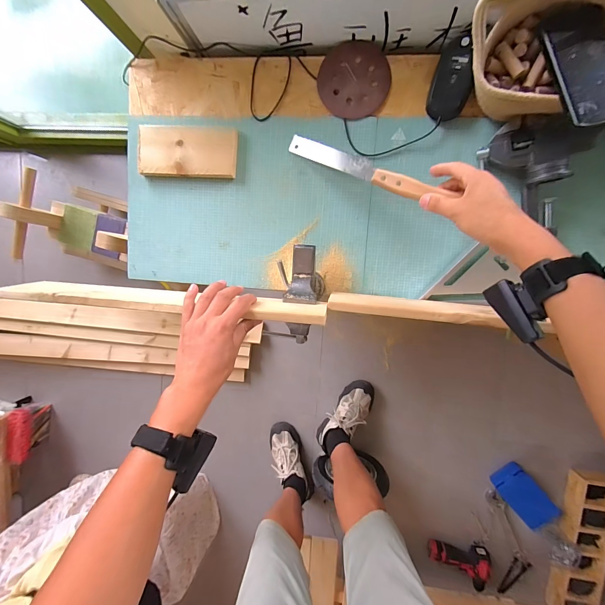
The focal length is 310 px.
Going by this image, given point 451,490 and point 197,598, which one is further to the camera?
point 197,598

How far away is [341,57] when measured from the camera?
0.514m

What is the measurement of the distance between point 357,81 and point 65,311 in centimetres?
127.9

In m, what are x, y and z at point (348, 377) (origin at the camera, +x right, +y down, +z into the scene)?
(0.166, 0.268, 1.118)

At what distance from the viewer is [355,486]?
784mm

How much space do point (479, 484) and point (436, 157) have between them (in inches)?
45.21

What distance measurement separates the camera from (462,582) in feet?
3.529

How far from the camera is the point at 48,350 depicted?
1216 mm

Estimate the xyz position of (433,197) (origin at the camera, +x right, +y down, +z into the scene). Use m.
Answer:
(0.171, -0.138, 0.406)

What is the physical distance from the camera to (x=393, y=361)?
107.5 cm

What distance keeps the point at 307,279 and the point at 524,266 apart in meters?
0.275

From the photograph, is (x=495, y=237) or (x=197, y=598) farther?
(x=197, y=598)

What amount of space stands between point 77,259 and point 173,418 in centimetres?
106.5

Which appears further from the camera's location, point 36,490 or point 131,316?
point 36,490

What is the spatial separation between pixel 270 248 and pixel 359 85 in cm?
30.5

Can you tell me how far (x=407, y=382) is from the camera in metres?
1.085

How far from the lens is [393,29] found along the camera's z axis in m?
0.484

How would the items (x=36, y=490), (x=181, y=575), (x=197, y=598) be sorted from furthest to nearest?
1. (x=197, y=598)
2. (x=36, y=490)
3. (x=181, y=575)

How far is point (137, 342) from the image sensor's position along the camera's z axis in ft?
3.856

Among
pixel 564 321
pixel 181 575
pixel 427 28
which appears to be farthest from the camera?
pixel 181 575

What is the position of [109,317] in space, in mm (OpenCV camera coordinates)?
(-722, 55, 1166)

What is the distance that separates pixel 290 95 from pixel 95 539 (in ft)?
2.111

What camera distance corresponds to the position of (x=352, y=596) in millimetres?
551
